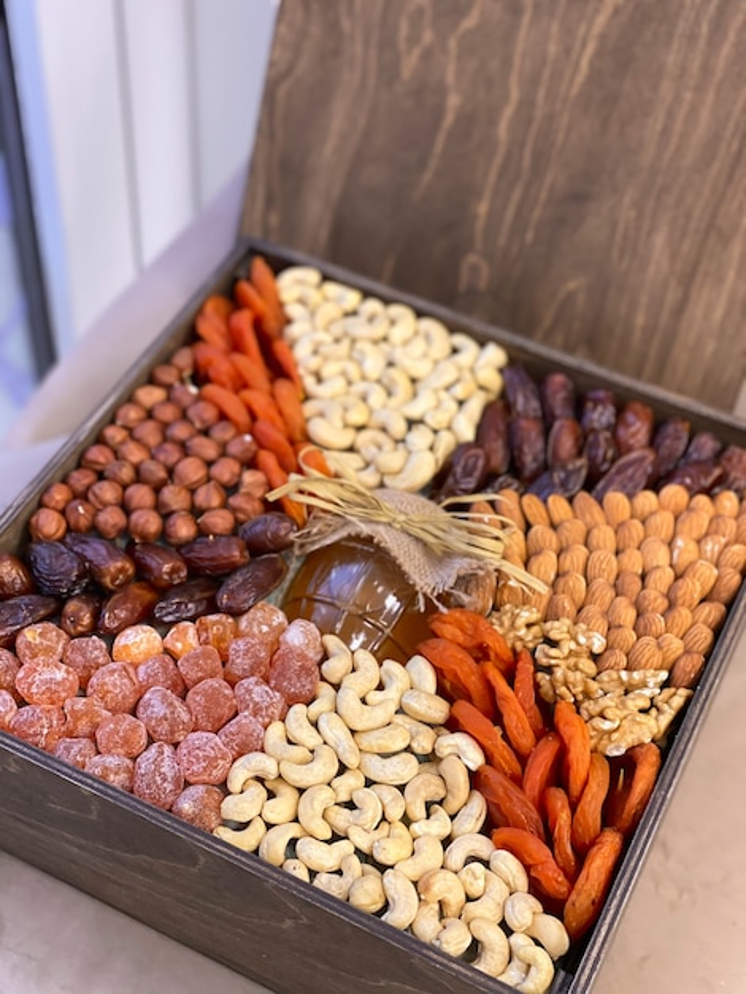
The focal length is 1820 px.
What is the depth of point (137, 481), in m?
0.83
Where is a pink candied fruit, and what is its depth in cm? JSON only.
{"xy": [46, 681], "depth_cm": 74.5}
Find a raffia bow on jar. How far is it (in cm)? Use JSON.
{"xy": [389, 561], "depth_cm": 80.2}
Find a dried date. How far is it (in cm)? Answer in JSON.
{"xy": [251, 583], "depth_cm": 78.8}
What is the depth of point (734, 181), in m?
0.89
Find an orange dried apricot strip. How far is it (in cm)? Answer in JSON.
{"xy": [592, 883], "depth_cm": 70.8}
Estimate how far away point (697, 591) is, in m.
0.81
